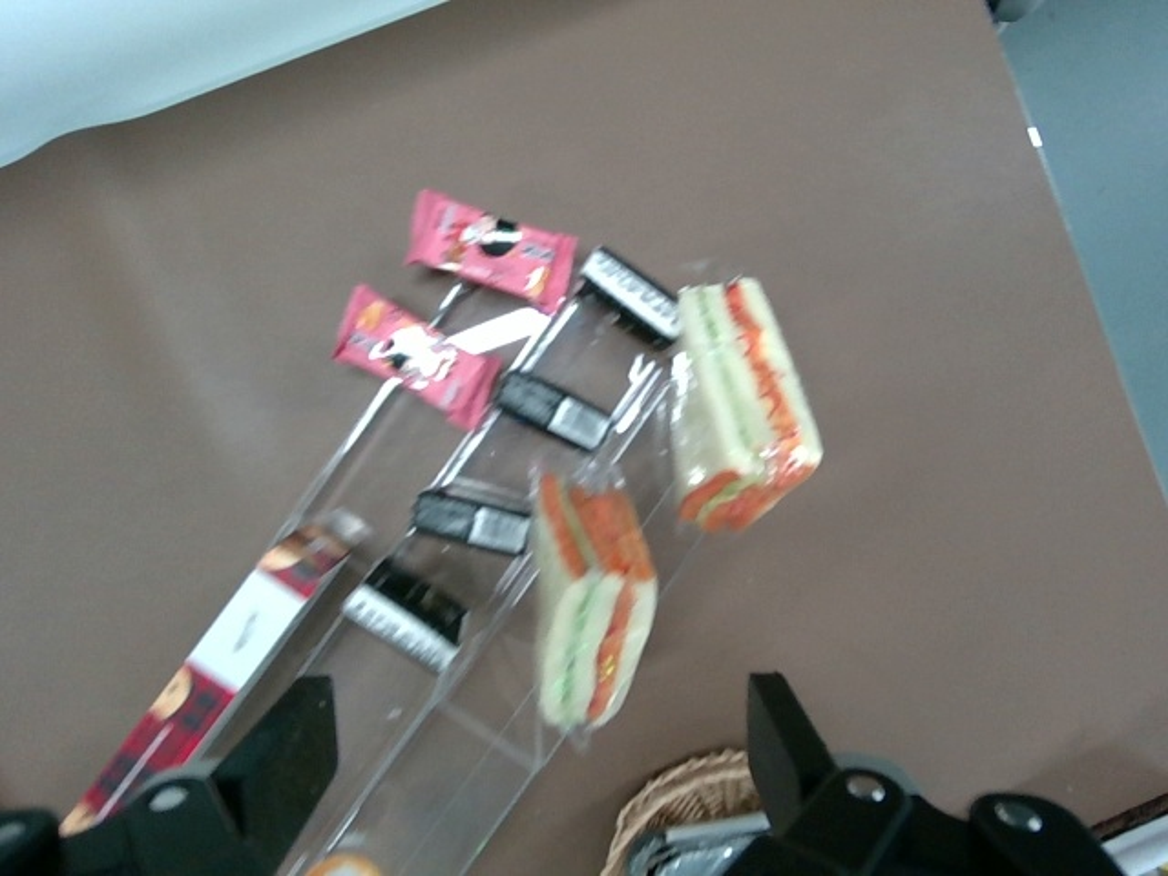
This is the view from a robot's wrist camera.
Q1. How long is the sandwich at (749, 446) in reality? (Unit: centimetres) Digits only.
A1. 14.3

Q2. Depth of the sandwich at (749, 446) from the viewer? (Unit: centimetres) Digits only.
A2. 33.3

